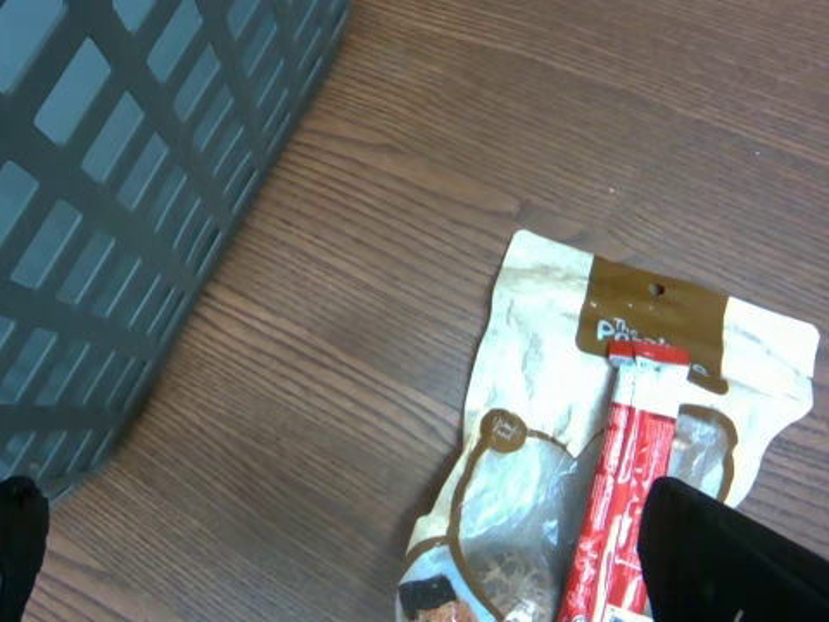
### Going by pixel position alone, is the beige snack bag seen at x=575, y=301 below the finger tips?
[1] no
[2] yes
[1] no

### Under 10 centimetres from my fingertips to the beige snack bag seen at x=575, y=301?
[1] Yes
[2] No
[2] No

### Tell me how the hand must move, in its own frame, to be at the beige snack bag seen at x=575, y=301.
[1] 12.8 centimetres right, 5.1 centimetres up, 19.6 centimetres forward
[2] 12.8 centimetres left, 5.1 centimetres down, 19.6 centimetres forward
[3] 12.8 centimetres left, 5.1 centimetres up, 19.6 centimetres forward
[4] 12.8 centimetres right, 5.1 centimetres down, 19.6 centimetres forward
[4] 12.8 centimetres right, 5.1 centimetres down, 19.6 centimetres forward

